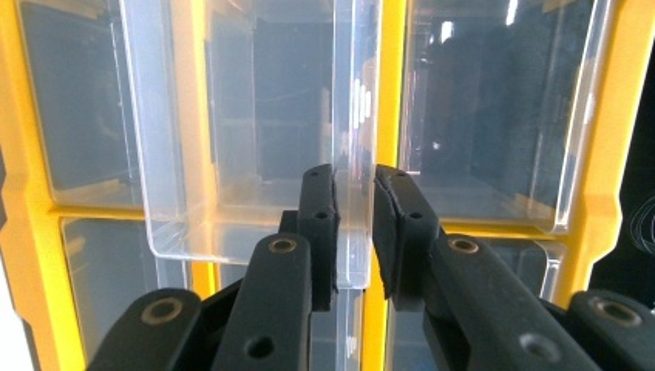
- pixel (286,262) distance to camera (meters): 0.068
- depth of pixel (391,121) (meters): 0.157
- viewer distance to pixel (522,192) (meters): 0.167
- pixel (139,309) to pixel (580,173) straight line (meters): 0.176
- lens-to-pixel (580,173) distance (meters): 0.151
